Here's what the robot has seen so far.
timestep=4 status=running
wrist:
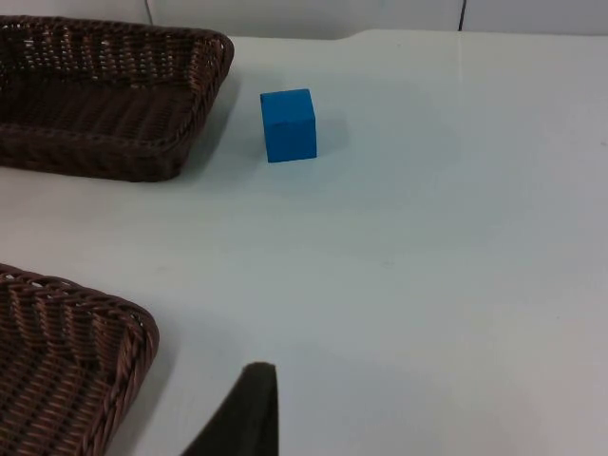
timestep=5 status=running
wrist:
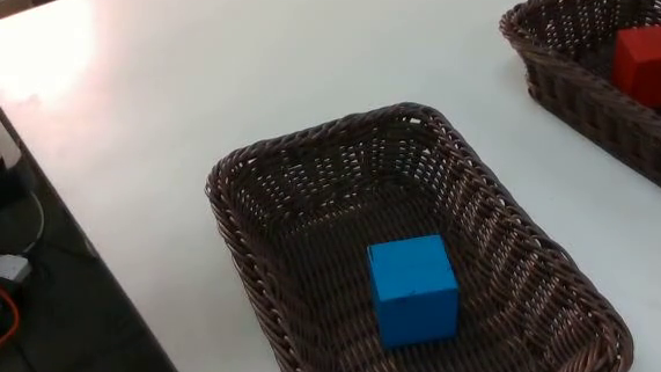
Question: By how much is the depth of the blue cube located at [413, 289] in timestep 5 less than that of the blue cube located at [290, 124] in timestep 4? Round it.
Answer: 11 centimetres

